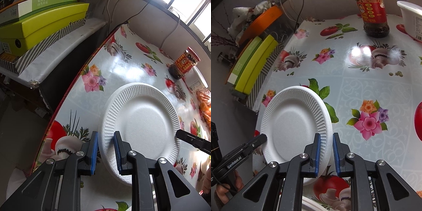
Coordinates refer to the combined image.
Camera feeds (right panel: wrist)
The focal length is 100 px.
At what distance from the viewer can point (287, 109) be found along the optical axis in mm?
179

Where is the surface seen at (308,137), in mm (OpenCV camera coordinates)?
(-12, 47, 141)

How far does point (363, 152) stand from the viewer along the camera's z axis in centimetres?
11.3

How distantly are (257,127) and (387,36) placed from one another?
0.41 metres

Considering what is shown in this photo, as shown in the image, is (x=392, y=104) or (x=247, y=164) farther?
(x=247, y=164)

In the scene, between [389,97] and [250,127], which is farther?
[250,127]

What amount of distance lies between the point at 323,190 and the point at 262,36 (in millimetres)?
574

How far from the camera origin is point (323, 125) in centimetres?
12.4

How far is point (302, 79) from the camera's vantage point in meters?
0.23

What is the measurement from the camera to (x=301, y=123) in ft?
0.51

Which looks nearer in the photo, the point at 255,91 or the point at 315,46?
the point at 315,46

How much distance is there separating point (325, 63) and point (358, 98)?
113mm

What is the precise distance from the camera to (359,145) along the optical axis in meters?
0.12

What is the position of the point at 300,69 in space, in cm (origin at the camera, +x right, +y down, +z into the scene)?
(-4.2, -9.4, 24.5)

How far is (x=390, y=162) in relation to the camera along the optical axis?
0.286ft

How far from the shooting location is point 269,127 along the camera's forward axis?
0.19 meters

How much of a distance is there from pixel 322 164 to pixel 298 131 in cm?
6.6
